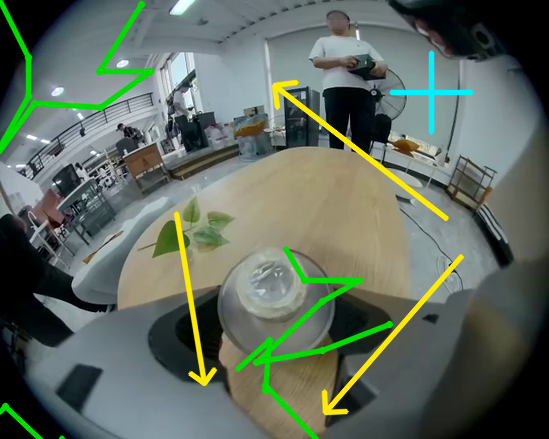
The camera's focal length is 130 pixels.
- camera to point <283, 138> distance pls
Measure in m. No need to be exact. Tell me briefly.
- Around 2.61 m.
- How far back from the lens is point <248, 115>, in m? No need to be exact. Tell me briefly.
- It's 2.14 m away.
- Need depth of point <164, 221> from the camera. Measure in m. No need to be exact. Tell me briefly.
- 0.26 m.
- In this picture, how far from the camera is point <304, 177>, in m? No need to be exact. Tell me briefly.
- Roughly 0.36 m from the viewpoint.
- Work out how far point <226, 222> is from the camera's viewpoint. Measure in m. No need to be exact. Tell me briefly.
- 0.23 m, roughly.
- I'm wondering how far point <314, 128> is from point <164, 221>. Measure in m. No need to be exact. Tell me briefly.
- About 2.20 m apart.
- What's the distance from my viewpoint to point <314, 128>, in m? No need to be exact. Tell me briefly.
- 1.70 m, roughly.
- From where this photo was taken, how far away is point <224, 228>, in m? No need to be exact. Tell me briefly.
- About 0.22 m.
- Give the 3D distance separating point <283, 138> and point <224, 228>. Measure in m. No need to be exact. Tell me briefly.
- I get 3.02 m.
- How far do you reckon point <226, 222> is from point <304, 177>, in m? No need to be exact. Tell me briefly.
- Straight line: 0.25 m.
